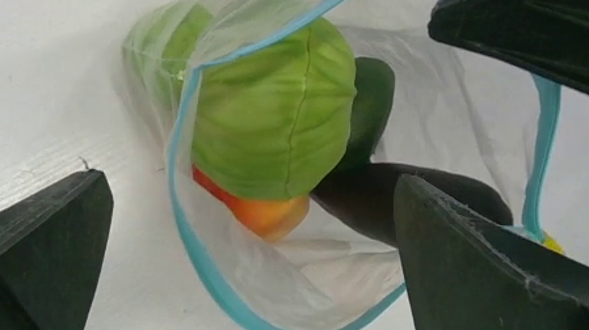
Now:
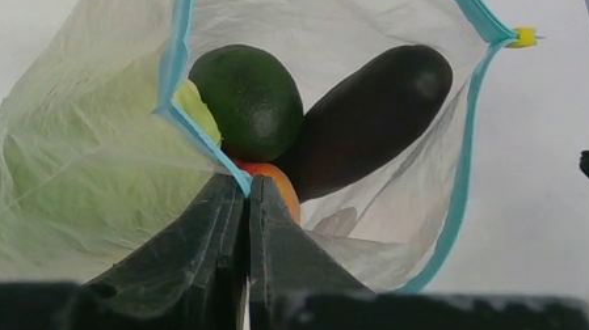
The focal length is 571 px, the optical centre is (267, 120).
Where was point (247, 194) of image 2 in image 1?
on the gripper
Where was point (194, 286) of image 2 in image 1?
on the gripper
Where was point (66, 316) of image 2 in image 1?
on the gripper
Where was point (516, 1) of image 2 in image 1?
out of view
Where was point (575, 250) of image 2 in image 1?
out of view
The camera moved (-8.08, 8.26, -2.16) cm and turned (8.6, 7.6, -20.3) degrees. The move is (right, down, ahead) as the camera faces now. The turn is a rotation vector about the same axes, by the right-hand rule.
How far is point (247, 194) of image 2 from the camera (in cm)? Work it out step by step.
In image 1: it moves with the camera, so can't triangulate
Depth by eye ~ 12.3 cm
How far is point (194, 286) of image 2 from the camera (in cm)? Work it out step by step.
In image 1: it moves with the camera, so can't triangulate
Depth by eye ~ 7.5 cm
